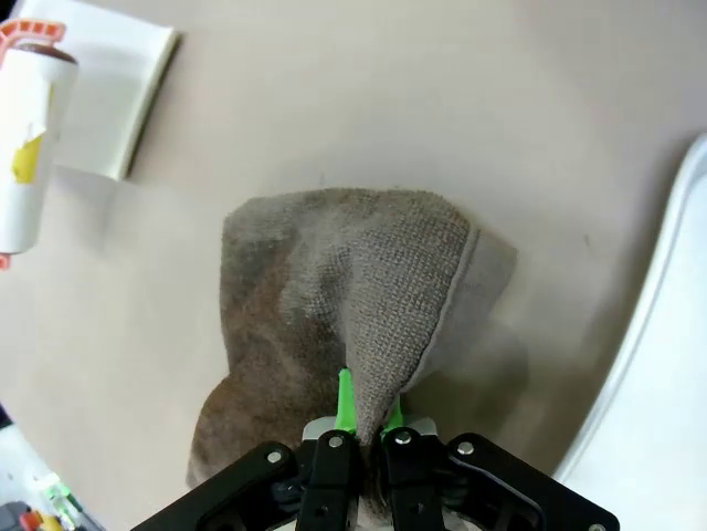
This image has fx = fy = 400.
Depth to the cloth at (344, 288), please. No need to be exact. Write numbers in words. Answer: one hundred thirty-two millimetres
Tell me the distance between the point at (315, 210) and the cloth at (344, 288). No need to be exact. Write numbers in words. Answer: thirty-five millimetres
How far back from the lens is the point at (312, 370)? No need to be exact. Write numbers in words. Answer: one hundred fifty millimetres
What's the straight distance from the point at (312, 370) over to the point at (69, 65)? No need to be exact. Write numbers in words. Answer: one hundred eighty-five millimetres
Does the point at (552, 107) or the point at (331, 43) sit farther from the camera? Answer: the point at (331, 43)
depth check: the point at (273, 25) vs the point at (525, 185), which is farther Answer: the point at (273, 25)
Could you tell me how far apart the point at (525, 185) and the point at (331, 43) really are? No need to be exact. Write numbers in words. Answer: one hundred twenty millimetres
